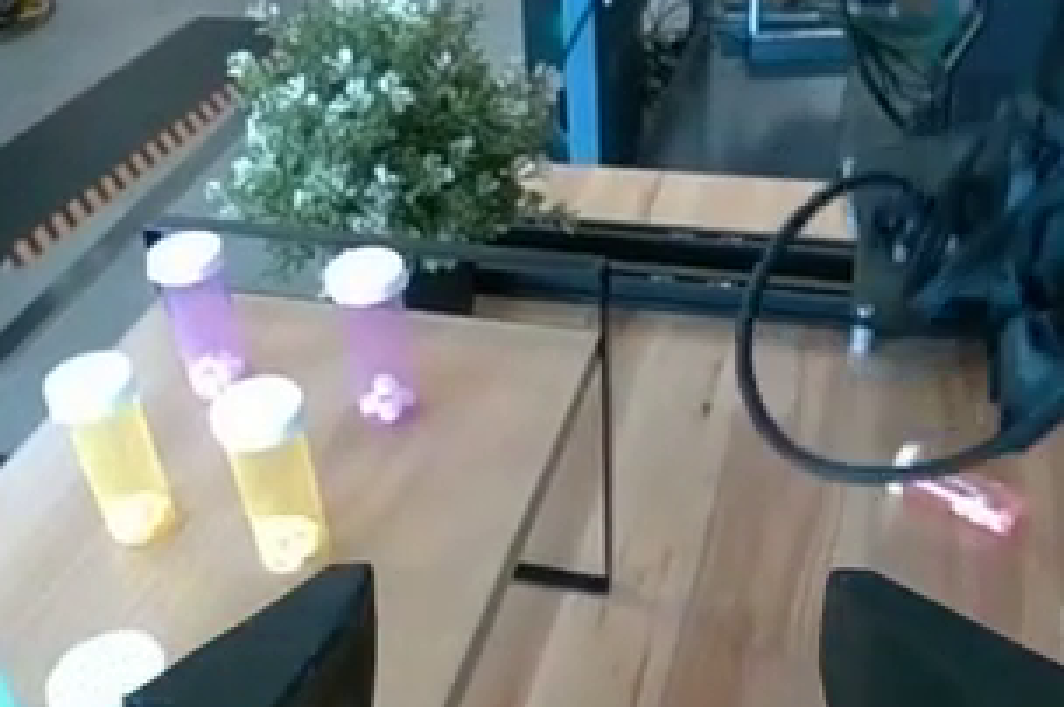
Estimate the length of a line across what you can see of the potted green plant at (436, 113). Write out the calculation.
Real size ≈ 15.7 cm
Endpoints: (246, 113), (551, 113)
Apparent size = 551 - 246 = 305 px
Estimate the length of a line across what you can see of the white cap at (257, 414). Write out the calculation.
Real size ≈ 2.5 cm
Endpoints: (211, 414), (299, 414)
Apparent size = 299 - 211 = 88 px
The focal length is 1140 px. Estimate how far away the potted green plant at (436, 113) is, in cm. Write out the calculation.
Depth = focal length · real size / apparent size = 1140 · 15.7 / 305 = 58.7 cm
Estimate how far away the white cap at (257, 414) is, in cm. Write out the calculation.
Depth = focal length · real size / apparent size = 1140 · 2.5 / 88 = 32.4 cm
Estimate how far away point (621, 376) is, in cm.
66.4
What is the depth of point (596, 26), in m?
1.71
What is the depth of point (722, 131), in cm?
232.3
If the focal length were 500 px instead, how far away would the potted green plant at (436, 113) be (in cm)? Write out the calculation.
Depth = focal length · real size / apparent size = 500 · 15.7 / 305 = 25.7 cm
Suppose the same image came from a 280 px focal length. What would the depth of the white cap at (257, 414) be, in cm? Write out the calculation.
Depth = focal length · real size / apparent size = 280 · 2.5 / 88 = 8.0 cm
